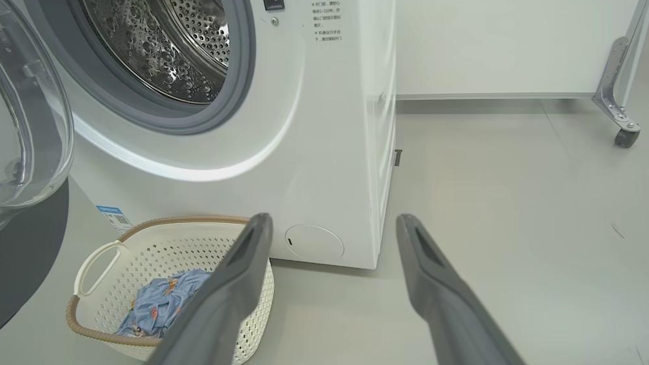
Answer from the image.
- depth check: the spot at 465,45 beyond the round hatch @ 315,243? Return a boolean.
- true
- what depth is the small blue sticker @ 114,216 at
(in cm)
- about 65.8 cm
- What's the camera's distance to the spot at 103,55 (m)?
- about 0.528 m
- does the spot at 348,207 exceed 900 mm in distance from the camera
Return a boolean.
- false
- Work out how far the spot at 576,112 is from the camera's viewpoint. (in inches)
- about 38.7 in
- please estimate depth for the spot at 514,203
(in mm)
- about 702 mm
